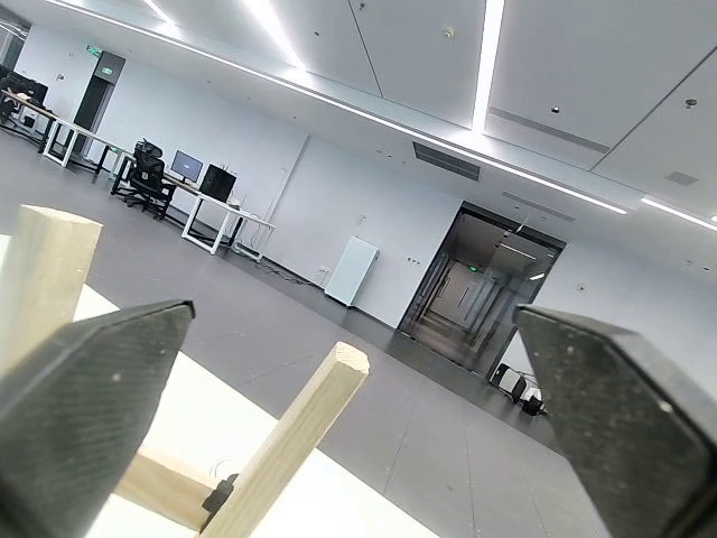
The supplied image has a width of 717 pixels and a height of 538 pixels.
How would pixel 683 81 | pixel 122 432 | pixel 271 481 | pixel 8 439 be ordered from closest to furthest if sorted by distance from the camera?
1. pixel 8 439
2. pixel 122 432
3. pixel 271 481
4. pixel 683 81

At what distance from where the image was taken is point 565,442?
8.4 centimetres

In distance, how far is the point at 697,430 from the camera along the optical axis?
5.6cm

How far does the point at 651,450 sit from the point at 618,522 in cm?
2.0

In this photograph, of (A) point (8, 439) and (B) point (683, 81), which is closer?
(A) point (8, 439)

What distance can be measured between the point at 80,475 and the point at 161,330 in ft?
0.11

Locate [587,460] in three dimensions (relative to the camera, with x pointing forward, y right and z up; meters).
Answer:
(0.077, 0.053, -0.039)

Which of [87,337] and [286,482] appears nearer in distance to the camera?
[87,337]

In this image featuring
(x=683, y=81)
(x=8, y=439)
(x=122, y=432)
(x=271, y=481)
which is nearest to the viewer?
(x=8, y=439)

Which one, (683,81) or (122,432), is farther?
(683,81)

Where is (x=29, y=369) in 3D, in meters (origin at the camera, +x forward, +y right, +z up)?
(0.063, -0.061, -0.015)

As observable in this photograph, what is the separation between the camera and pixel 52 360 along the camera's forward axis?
0.212 feet

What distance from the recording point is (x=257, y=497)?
194mm

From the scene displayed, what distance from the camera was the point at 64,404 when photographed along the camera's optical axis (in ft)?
0.21

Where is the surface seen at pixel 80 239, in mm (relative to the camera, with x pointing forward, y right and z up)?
(181, -147, 26)

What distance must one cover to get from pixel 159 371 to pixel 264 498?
144mm

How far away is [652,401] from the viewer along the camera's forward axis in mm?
63

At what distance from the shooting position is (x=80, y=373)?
0.222ft

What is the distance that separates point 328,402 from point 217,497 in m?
0.12

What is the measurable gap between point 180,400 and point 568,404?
1.451 ft

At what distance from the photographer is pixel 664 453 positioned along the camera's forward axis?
0.199 feet

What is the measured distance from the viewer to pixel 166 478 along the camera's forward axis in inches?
8.61
